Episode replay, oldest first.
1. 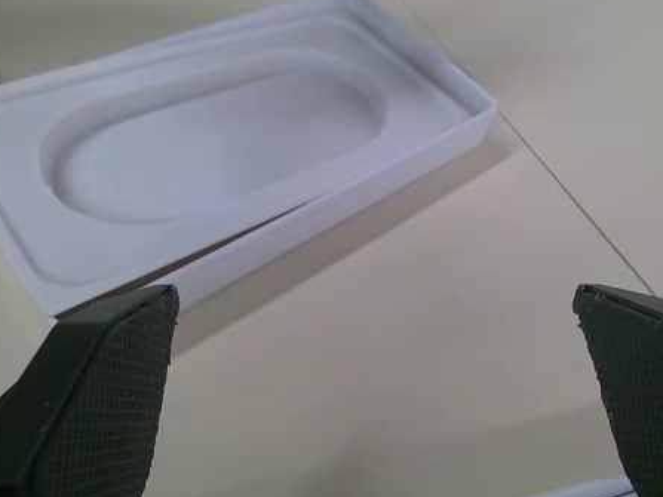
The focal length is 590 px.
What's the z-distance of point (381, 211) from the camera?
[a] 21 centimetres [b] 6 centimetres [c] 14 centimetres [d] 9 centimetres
a
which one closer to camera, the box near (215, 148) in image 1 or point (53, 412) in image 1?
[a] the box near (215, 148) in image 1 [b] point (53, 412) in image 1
b
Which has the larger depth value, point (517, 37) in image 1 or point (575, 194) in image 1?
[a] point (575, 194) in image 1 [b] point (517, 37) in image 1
b
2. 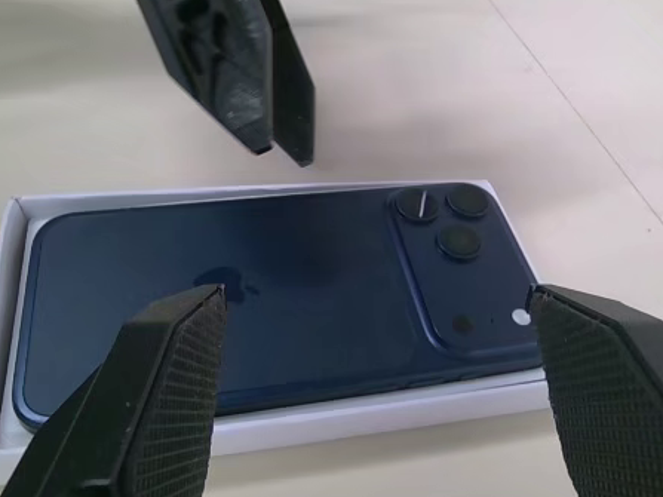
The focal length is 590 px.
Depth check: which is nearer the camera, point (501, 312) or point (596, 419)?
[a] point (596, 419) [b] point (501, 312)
a
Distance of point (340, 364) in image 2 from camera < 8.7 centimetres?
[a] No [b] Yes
a
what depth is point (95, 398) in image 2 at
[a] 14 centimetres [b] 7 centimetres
b
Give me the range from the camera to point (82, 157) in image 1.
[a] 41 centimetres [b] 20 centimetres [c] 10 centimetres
b
